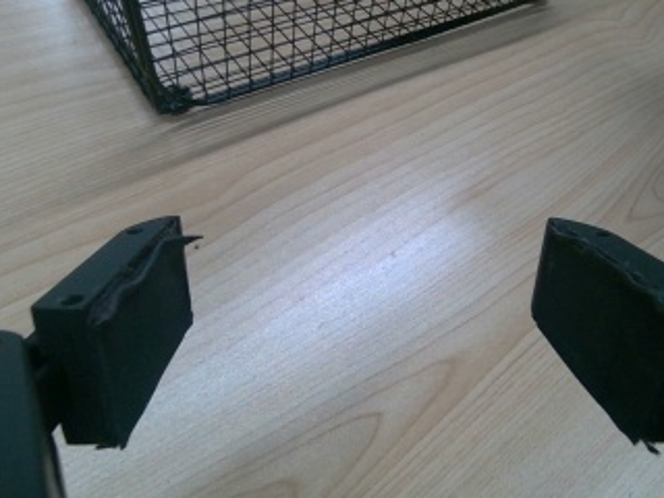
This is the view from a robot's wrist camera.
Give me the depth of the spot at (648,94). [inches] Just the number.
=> 12.0
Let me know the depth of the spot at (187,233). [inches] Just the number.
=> 8.0
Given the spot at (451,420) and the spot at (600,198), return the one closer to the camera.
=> spot at (451,420)
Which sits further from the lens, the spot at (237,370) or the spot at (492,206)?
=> spot at (492,206)
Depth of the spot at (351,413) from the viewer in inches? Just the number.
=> 6.8
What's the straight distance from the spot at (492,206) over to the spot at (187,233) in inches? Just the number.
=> 6.0
